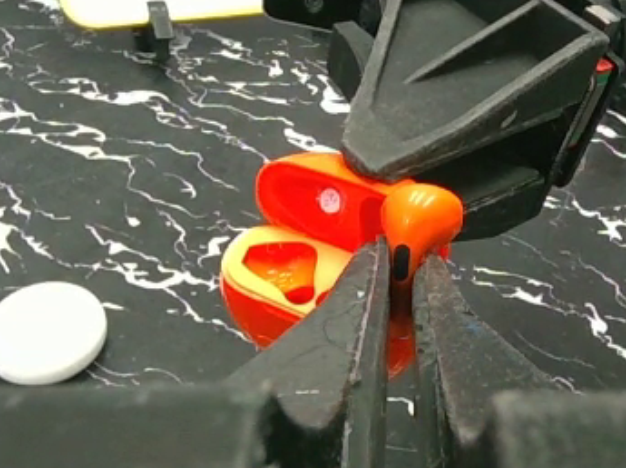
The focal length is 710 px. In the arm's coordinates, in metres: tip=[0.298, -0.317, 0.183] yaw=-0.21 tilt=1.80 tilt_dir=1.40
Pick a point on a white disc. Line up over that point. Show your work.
White disc: pixel (46, 331)
Where the gripper would land: (400, 271)
Offset right in the image ≈ -0.134 m
Offset up in the image ≈ 0.095 m, after correcting for the viewing angle (in raw pixels, the point is below the landing spot)
Image right, in the arm's axes = (cos(yaw), sin(yaw)) = (cos(-0.21), sin(-0.21)) = (0.978, -0.208)
Image up, in the arm's axes = (-sin(yaw), cos(yaw)) = (0.208, 0.978)
Move = offset right * image right + offset up * image up = -0.134 * (0.978, -0.208) + 0.095 * (0.208, 0.978) = (-0.111, 0.121) m
Target = tip + move = (0.298, -0.317) + (-0.111, 0.121) = (0.187, -0.196) m
Distance to move = sqrt((-0.111)^2 + 0.121^2) = 0.164 m
Lined up already (within 0.02 m)? 0.164 >= 0.02, so no
